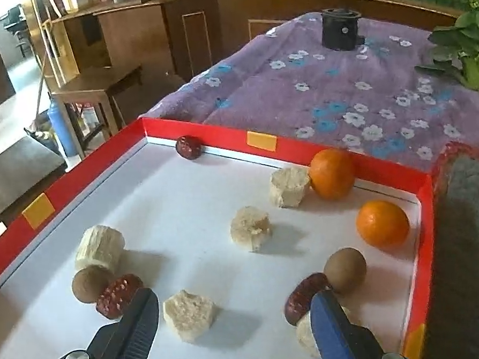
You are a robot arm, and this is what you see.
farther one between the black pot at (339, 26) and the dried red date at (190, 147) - the black pot
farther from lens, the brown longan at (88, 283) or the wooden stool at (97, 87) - the wooden stool
